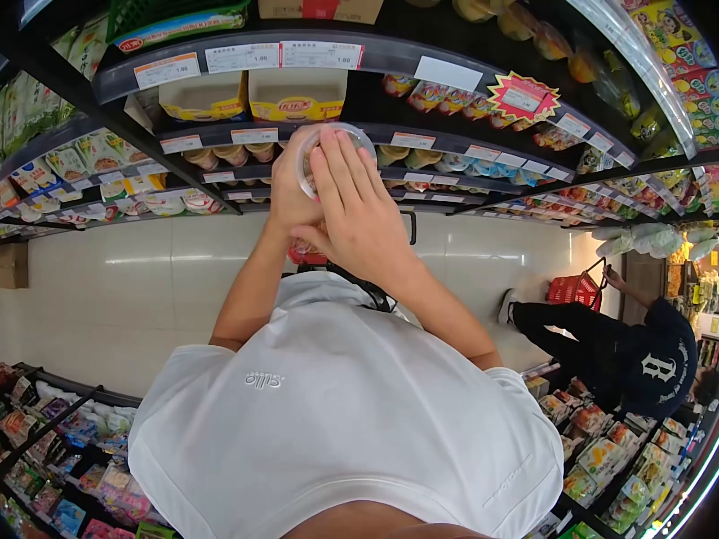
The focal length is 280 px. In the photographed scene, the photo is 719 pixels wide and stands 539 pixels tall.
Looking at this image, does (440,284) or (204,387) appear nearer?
(204,387)

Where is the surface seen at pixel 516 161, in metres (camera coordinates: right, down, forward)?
(0.420, -0.284, 0.605)

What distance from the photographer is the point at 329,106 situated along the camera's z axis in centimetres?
41.7

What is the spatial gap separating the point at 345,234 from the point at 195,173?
624mm

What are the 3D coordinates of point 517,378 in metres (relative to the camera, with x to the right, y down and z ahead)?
(0.216, 0.146, 0.308)

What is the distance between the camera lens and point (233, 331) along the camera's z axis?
0.362m

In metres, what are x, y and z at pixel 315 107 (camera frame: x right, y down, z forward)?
(-0.072, -0.277, 0.409)

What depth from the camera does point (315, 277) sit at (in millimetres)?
564

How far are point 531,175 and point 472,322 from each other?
2.315 ft

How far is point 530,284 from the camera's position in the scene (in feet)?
5.308

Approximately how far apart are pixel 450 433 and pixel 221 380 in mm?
206

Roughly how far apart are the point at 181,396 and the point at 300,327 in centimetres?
19.7

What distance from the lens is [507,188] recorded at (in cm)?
92.1

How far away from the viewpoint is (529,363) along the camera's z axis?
1.596 metres

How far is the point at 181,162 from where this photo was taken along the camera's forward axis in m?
0.577

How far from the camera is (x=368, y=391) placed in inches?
8.87

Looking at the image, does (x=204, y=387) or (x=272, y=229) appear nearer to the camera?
(x=204, y=387)

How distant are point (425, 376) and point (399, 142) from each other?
485 mm

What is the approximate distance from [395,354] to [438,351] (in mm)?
64

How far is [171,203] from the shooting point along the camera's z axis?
955 millimetres
